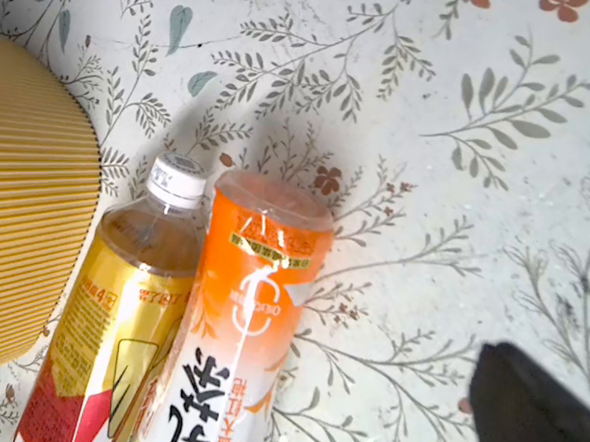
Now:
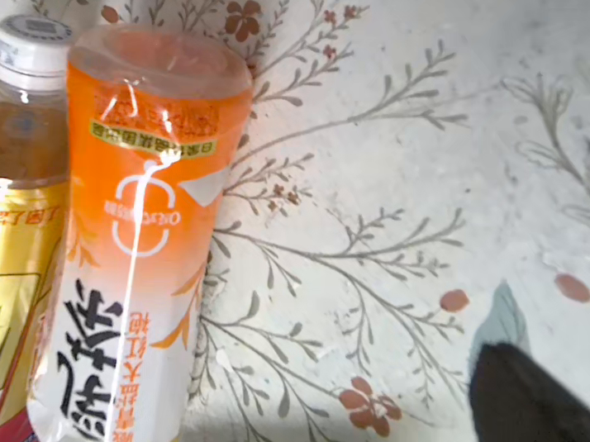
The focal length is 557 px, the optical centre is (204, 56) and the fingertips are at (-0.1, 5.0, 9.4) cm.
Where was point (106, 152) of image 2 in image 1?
[236, 255]
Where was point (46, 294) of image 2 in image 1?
[162, 361]
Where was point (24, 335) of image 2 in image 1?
[137, 393]
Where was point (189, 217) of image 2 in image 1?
[285, 312]
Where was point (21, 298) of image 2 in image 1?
[142, 362]
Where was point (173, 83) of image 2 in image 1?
[286, 215]
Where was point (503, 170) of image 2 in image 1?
[503, 310]
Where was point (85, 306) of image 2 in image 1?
[201, 368]
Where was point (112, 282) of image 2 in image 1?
[225, 352]
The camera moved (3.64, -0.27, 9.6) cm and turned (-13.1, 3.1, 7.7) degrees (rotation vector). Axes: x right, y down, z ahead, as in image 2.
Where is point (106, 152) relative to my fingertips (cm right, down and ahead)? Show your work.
In image 1: (236, 255)
Lens distortion: small
Corrected for the turn = (236, 255) rotated by (13.1, -3.1, -7.7) degrees = (222, 116)
Shift in x = 222 - 106 = 116 px
Pixels from centre = 222 - 204 = 18 px
Depth = (focal length * move right - pixels from centre * move ahead) / shift = (557 * 3.64 - 18 * 9.6) / 116 = (2027.48 - 172.8) / 116 = 1854.68 / 116 = 16.0 cm
Right of the camera ~ -2.8 cm
Down from the camera ~ 2.6 cm
From the fingertips = (right, down, depth) - fingertips = (-2.8, 2.6, 16.0) - (-0.1, 5.0, 9.4) = (-2.7, -2.4, 6.6) cm
Would the fingertips close on that exact spot? no
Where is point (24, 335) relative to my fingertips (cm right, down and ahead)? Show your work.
In image 1: (137, 393)
Lens distortion: small
Corrected for the turn = (137, 393) rotated by (13.1, -3.1, -7.7) degrees = (148, 246)
Shift in x = 148 - 24 = 124 px
Pixels from centre = 148 - 204 = -56 px
Depth = (focal length * move right - pixels from centre * move ahead) / shift = (557 * 3.64 - (-56) * 9.6) / 124 = (2027.48 - (-537.6)) / 124 = 2565.08 / 124 = 20.7 cm
Right of the camera ~ -6.7 cm
Down from the camera ~ 9.7 cm
From the fingertips = (right, down, depth) - fingertips = (-6.7, 9.7, 20.7) - (-0.1, 5.0, 9.4) = (-6.6, 4.7, 11.3) cm
Would the fingertips close on that exact spot? no
